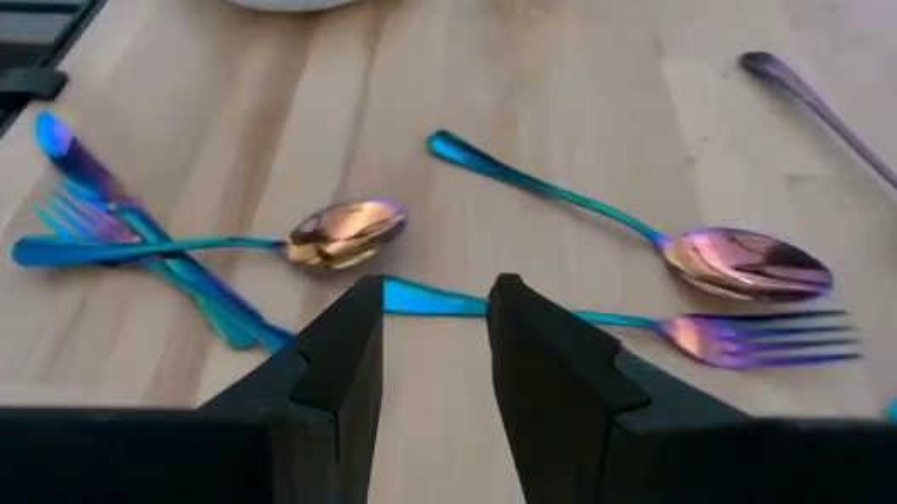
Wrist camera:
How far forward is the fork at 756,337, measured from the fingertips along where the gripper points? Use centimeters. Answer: 10.7 cm
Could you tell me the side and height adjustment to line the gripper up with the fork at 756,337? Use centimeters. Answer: right by 15.1 cm and down by 8.5 cm
